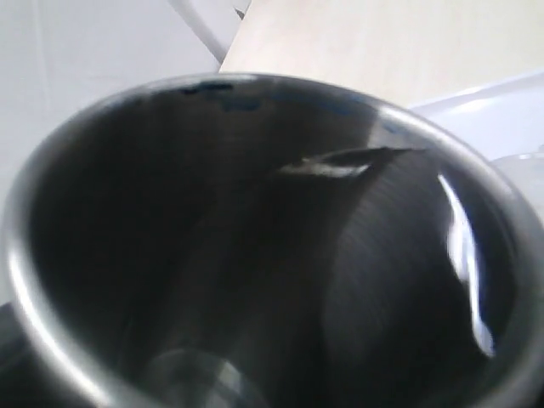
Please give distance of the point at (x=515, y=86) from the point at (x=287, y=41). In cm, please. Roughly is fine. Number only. 37
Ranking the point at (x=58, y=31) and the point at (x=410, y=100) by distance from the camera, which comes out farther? point at (x=58, y=31)
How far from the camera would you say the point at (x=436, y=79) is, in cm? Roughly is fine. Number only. 42
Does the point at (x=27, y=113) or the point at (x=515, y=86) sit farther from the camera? point at (x=27, y=113)
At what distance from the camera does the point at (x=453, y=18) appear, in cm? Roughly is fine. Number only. 46
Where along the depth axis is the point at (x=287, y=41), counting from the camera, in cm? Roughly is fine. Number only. 65
